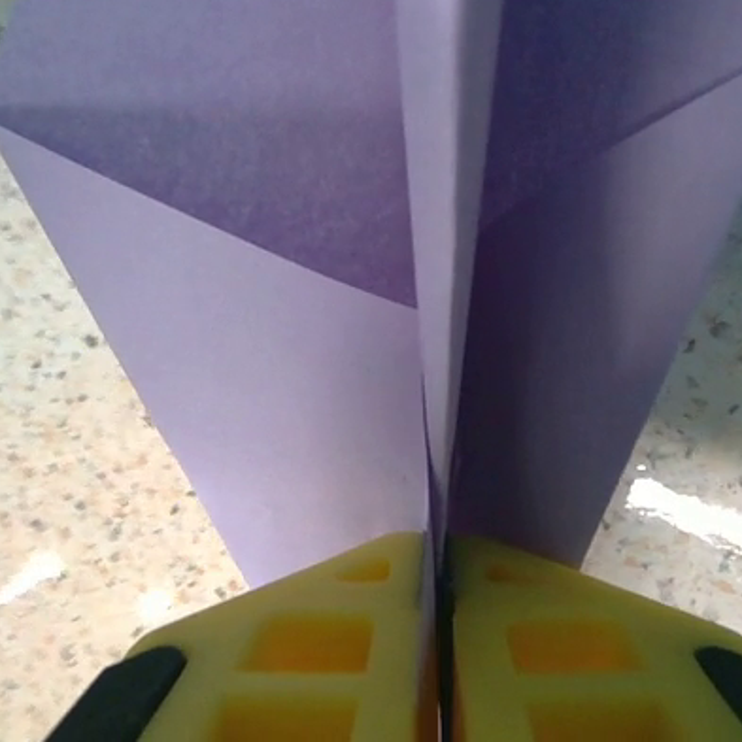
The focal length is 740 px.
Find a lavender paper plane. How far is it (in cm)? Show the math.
Pixel: (357, 118)
Endpoints: (36, 209), (733, 209)
Apparent span = 733 - 36 = 697 px
True span: about 7.7 cm
Distance from the camera = focal length * true span / apparent span = 740 * 7.7 / 697 = 8.2 cm
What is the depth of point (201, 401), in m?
0.091
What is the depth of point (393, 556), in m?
0.081
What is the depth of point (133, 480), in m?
0.179
